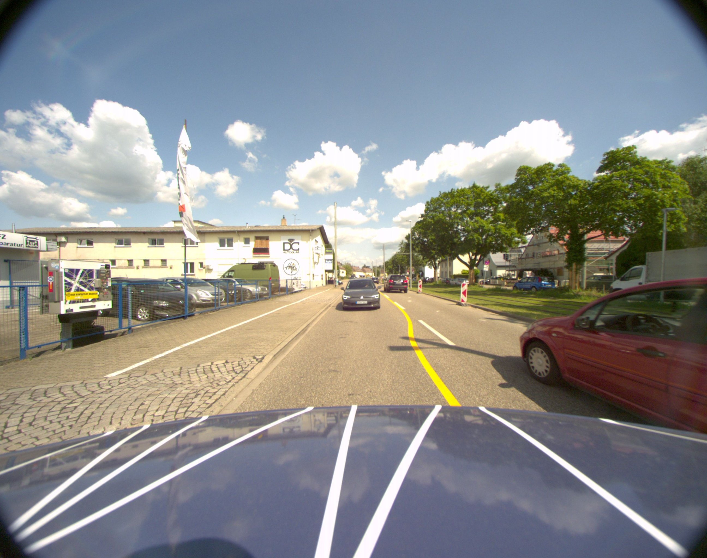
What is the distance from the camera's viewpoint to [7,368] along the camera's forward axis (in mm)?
4600

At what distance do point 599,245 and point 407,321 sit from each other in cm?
4061

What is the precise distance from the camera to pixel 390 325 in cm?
823

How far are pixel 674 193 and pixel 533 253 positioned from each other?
1259 inches

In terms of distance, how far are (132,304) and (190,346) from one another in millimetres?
2224

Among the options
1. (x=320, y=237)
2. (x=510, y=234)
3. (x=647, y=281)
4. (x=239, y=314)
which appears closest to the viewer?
(x=239, y=314)

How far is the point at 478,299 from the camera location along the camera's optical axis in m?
17.2

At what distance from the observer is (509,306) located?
515 inches

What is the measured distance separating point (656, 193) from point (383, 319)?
19.2m

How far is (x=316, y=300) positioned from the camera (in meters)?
17.2

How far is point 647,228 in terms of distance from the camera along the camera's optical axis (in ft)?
44.0

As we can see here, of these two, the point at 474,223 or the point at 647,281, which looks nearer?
the point at 647,281

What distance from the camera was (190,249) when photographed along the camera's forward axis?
30.6 metres

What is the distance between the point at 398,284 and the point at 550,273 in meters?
30.6

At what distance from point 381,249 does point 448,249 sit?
95.7ft

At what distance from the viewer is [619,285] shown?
583 inches

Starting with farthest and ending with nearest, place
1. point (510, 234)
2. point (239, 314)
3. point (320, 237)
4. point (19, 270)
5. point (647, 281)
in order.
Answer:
point (320, 237), point (510, 234), point (647, 281), point (19, 270), point (239, 314)

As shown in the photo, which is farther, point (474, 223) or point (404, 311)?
point (474, 223)

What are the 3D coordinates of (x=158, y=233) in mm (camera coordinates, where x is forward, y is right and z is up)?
(30622, -24287, 5963)

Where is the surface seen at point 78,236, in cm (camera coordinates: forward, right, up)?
(3086, -3437, 569)

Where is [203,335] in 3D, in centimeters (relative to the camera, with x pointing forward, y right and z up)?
(685, -417, -149)

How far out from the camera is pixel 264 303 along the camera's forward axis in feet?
49.7
